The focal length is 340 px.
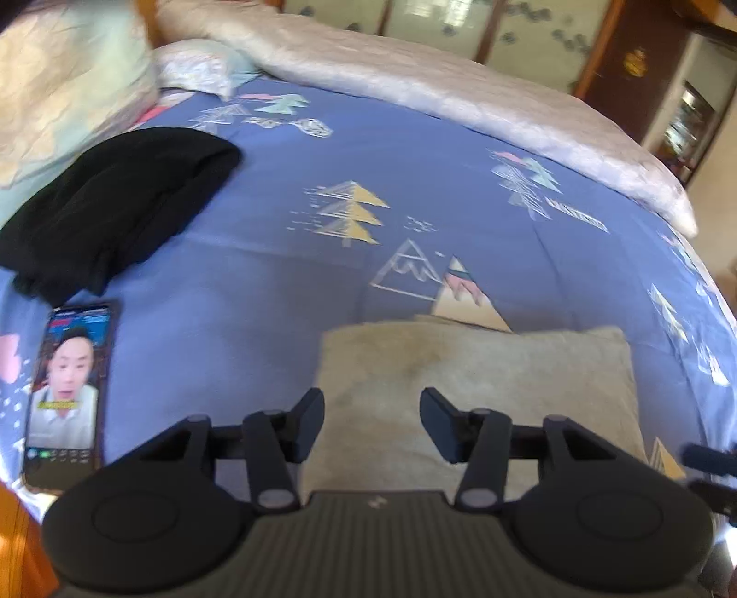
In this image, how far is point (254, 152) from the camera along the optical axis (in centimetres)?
42.2

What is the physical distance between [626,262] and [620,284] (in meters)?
0.102

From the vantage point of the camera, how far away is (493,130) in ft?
2.323

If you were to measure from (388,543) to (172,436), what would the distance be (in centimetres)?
6.5

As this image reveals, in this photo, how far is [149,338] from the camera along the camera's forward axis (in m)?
0.220

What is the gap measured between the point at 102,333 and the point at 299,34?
1.082 m

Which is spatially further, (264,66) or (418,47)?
(418,47)

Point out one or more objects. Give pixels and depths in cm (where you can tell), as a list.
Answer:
- black garment (115, 207): 23.0 cm
- beige pants (479, 382)
- blue bedspread (286, 285): 28.7 cm
- white quilt (438, 88): 70.0 cm
- lit screen (67, 396)
- pillows (60, 92)

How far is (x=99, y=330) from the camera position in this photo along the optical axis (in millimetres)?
206

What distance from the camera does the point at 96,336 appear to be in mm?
202

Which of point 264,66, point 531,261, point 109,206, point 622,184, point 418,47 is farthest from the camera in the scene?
point 418,47

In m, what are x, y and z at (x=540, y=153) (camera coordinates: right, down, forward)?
(0.413, -0.411, 0.731)

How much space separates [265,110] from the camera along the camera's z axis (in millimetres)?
534

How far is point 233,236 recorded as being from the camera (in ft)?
1.018

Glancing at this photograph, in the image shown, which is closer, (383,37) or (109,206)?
(109,206)

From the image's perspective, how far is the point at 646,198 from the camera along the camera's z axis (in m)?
0.759

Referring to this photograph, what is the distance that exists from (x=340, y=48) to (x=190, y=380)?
1.072 metres

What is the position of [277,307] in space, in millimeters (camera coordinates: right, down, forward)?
(-81, -6, 270)
